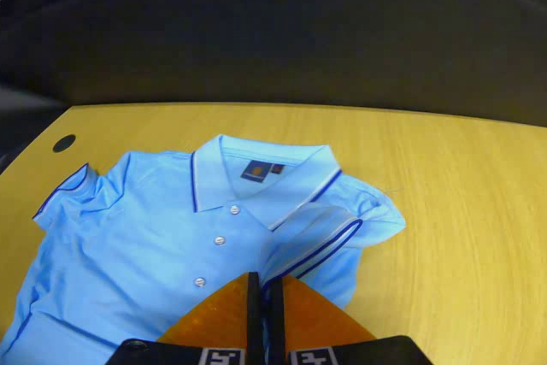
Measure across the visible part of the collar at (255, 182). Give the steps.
Real span ≈ 15.2 cm
Endpoints: (191, 176), (324, 190)
Apparent span = √((324 − 191)² + (190 − 176)²) = 134 px
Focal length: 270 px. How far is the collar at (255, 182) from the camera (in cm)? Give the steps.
Depth = focal length × real span ÷ apparent span = 270 × 15.2 ÷ 134 = 30.6 cm
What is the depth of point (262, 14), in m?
0.268
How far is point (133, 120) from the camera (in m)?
0.430
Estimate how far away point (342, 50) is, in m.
0.294
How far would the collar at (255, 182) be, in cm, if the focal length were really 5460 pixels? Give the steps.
Depth = focal length × real span ÷ apparent span = 5460 × 15.2 ÷ 134 = 619.3 cm
